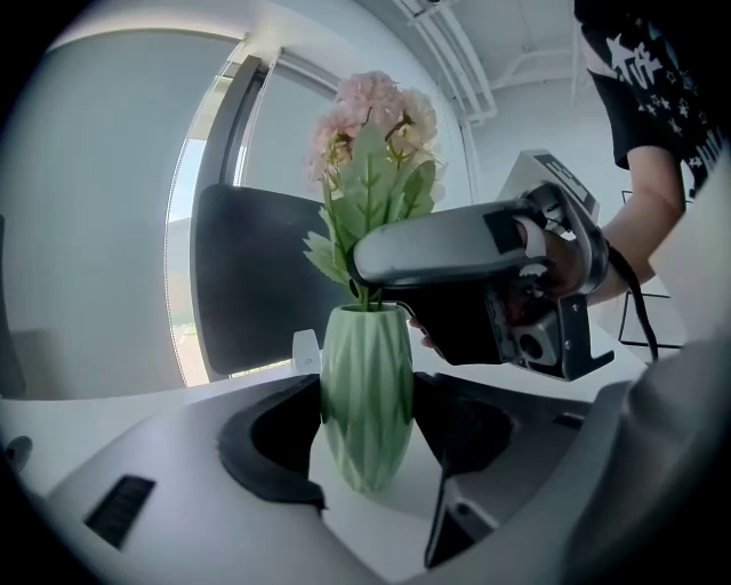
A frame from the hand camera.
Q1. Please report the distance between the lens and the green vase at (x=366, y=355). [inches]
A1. about 3 in

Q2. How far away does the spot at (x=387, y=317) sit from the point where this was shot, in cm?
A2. about 7 cm

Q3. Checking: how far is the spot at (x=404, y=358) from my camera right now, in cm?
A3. about 7 cm

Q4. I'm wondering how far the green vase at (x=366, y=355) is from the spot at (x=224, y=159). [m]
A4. about 0.61 m

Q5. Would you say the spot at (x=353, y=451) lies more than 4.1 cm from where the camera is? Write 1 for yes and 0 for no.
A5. 1

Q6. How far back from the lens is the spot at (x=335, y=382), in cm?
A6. about 7 cm

